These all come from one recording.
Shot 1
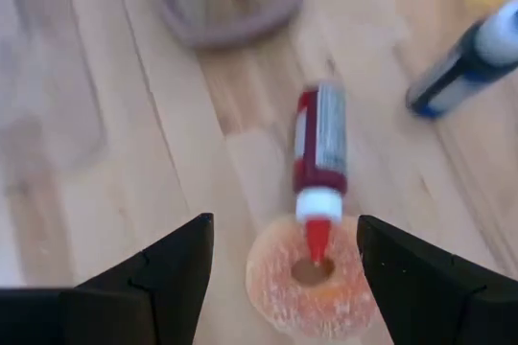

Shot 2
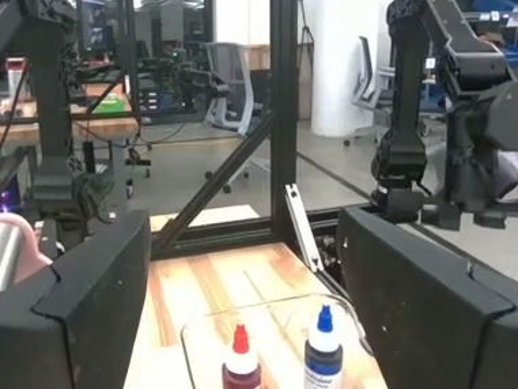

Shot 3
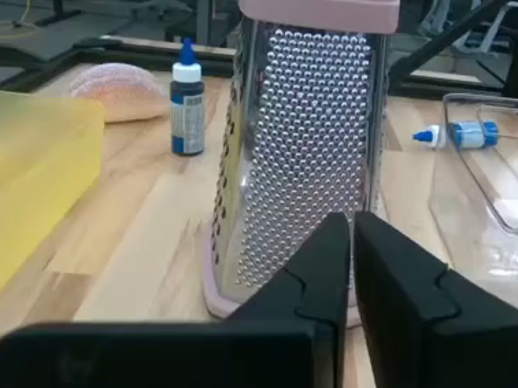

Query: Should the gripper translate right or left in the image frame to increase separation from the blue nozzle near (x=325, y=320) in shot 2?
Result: Left.
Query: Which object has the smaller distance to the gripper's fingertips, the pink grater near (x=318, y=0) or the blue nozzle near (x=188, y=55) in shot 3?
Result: The pink grater.
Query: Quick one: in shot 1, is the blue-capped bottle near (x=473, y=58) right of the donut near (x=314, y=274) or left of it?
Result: Right.
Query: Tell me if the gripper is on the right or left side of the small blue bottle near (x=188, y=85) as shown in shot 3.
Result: Right.
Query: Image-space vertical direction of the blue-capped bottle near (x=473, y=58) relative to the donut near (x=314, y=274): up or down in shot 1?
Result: Up.
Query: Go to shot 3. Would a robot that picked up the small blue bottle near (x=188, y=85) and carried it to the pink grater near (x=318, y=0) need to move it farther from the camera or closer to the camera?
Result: Closer.
